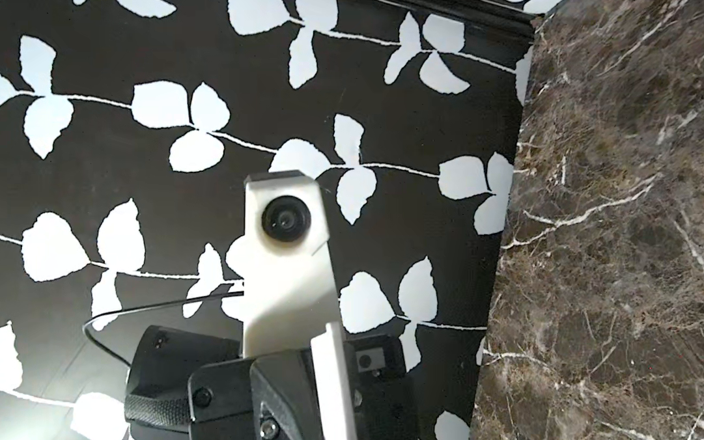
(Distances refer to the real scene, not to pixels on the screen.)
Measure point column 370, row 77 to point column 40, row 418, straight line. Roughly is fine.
29 inches
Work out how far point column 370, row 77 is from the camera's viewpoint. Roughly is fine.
30 inches
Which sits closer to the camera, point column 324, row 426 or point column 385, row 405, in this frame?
Point column 324, row 426
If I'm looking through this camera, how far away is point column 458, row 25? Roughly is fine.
31 inches
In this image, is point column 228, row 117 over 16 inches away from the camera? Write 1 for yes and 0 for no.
1
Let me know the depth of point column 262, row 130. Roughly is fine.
29 inches
